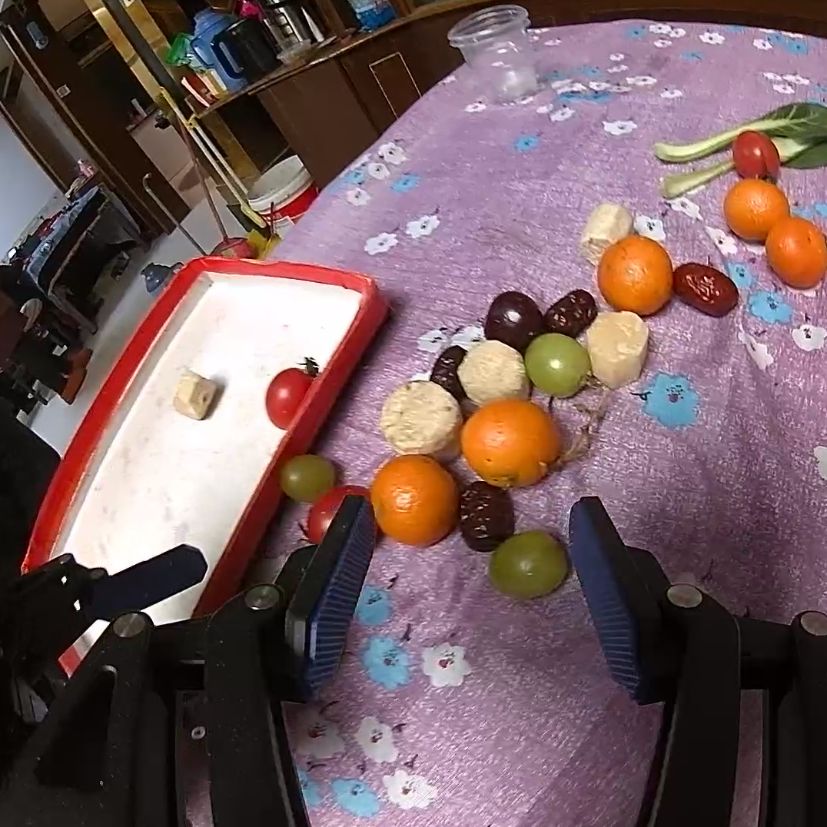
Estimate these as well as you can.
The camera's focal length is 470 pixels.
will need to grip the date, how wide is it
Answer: roughly 0.8 inches
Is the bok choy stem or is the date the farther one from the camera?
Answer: the bok choy stem
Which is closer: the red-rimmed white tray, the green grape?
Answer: the green grape
